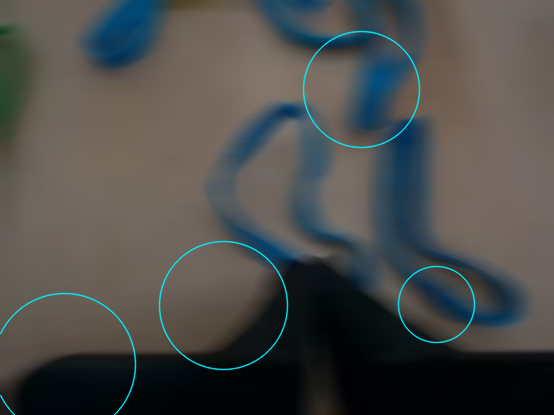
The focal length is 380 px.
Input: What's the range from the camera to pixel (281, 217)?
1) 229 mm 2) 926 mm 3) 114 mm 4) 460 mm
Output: 3) 114 mm
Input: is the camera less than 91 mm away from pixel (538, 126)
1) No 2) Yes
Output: 1) No
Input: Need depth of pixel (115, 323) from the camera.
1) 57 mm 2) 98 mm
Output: 2) 98 mm
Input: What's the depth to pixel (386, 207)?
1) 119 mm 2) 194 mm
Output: 1) 119 mm
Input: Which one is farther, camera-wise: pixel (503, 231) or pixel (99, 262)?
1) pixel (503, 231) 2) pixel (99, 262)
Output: 1) pixel (503, 231)
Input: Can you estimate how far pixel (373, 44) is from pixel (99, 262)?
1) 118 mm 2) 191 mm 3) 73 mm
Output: 1) 118 mm
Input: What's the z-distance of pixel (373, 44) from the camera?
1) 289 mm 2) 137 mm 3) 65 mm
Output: 2) 137 mm
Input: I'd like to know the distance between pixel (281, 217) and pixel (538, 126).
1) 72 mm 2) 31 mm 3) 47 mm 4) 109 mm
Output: 4) 109 mm
